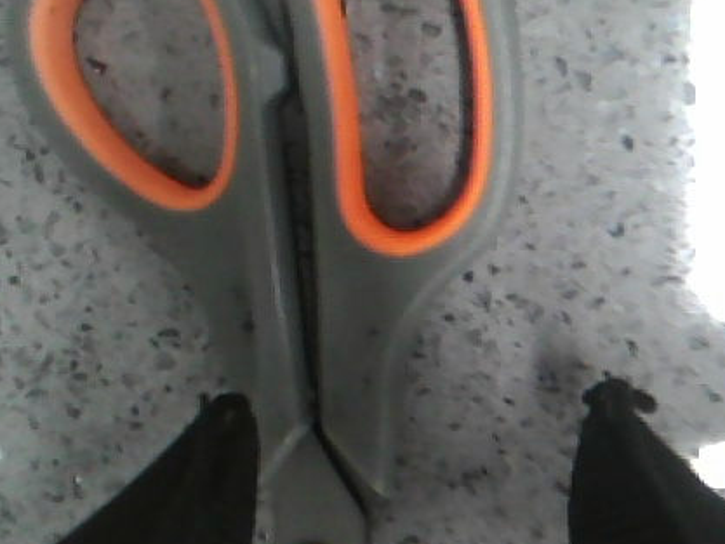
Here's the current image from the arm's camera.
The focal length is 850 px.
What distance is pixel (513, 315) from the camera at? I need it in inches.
5.4
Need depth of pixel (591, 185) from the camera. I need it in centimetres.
13.1
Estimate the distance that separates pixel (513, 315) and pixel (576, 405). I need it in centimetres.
1.7
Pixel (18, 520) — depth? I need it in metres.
0.157
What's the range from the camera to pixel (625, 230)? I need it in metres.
0.131
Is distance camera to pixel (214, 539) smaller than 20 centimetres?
Yes.
